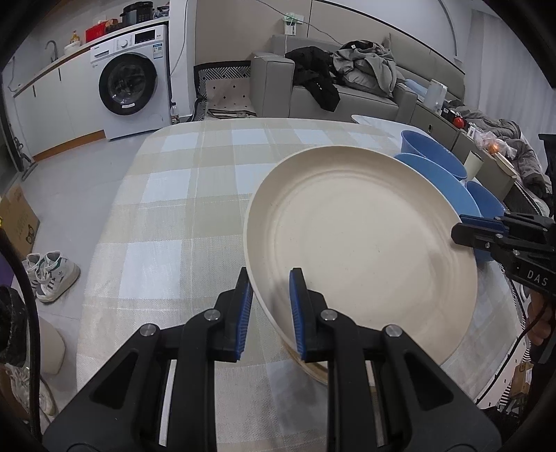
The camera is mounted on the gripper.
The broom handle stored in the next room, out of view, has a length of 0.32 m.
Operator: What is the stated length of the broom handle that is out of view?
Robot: 0.32 m
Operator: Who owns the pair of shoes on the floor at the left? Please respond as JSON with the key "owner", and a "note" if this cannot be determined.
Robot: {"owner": null, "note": "The photo does not show who owns the shoes."}
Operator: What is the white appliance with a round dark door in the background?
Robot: A washing machine.
Operator: Are the camera and the checked tablecloth @ x=173, y=216 less than 0.15 metres apart? Answer yes or no.
Robot: no
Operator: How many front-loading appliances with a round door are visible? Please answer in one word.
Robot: One
